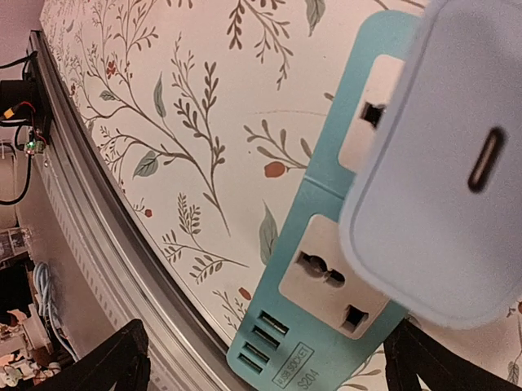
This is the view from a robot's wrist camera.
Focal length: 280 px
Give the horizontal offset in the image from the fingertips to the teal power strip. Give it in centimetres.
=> right 0.7 cm
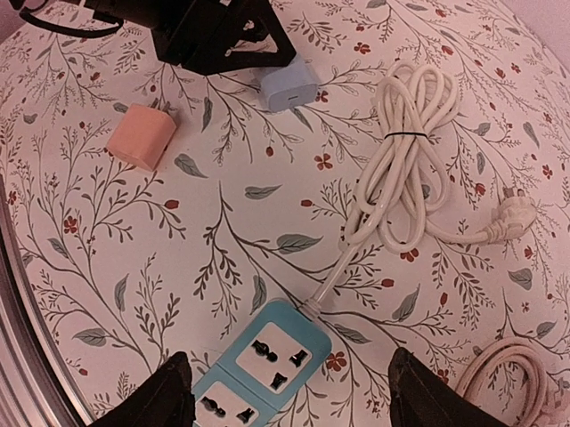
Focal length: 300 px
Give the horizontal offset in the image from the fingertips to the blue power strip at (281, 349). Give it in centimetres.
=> left 0.4 cm
